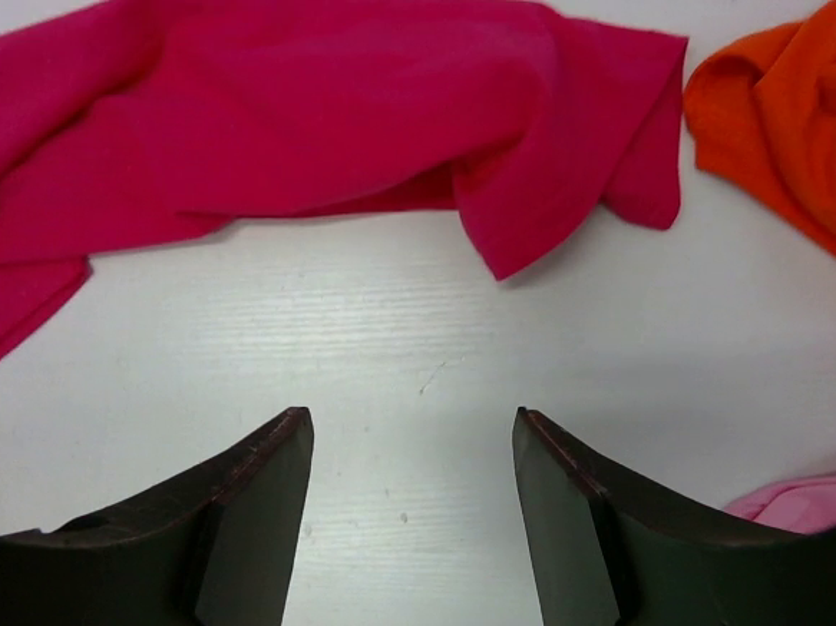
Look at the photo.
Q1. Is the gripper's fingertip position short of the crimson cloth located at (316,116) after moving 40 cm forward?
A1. no

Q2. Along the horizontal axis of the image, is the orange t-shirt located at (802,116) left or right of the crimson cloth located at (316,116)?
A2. right

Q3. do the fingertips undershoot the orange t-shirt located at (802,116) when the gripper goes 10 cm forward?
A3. yes

